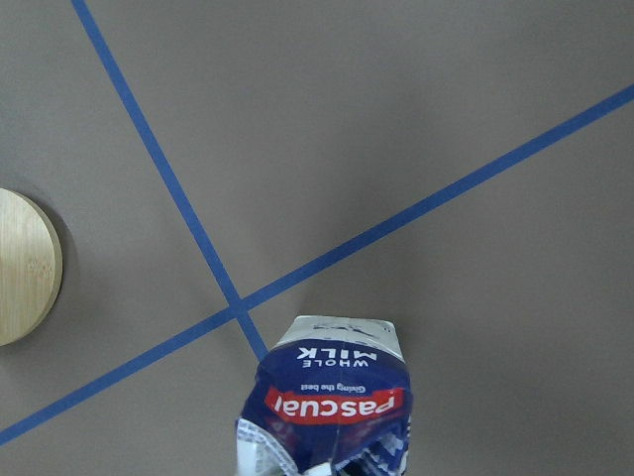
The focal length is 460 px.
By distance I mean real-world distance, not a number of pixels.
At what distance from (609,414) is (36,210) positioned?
0.455m

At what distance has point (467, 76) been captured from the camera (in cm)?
34.4

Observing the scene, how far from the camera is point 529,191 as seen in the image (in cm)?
33.8

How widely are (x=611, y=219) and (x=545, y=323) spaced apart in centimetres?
8.9

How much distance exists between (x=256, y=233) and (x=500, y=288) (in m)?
0.187

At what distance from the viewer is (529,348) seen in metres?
0.336

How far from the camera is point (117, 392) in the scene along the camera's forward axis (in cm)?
36.3

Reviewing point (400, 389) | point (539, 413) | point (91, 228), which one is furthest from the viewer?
point (91, 228)

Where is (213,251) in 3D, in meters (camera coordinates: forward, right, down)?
(0.358, -0.081, 0.008)

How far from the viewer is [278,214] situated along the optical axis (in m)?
0.354

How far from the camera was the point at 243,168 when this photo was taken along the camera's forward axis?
357 mm

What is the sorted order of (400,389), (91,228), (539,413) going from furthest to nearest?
(91,228) → (539,413) → (400,389)

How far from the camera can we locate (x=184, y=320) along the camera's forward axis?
35.9 centimetres

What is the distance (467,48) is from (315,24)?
11.6 cm

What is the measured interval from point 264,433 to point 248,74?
11.29 inches

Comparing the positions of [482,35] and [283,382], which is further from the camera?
[482,35]

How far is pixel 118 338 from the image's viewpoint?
0.363 m

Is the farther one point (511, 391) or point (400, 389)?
point (511, 391)

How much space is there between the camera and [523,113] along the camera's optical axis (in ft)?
1.114

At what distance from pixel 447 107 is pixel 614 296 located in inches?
7.19

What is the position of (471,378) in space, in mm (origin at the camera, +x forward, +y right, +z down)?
(339, 113, 101)

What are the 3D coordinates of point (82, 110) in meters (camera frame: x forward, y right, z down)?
(0.371, -0.189, -0.105)
